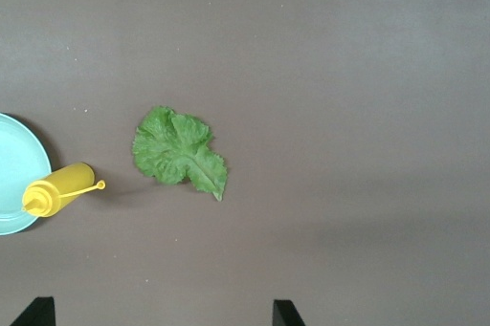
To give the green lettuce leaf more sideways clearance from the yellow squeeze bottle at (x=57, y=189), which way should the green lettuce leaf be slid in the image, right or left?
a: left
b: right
b
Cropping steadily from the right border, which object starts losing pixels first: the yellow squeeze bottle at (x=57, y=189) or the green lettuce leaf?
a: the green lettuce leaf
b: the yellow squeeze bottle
a
